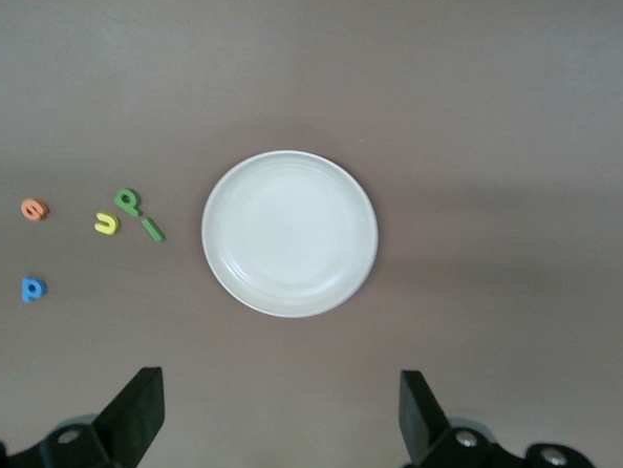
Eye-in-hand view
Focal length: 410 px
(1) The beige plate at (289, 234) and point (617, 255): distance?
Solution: around 38.4 cm
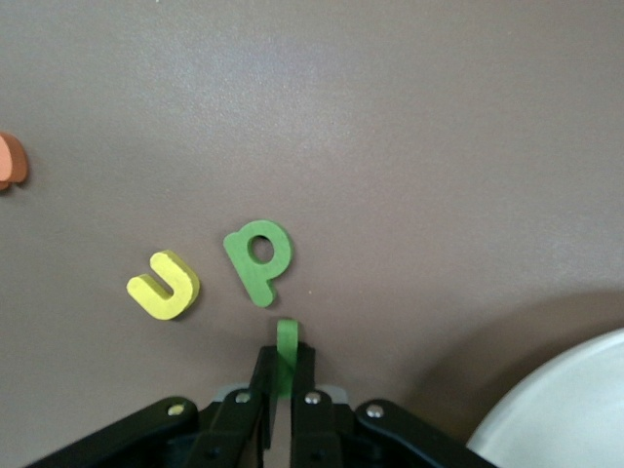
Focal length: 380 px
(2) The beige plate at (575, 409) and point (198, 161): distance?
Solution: around 18.2 cm
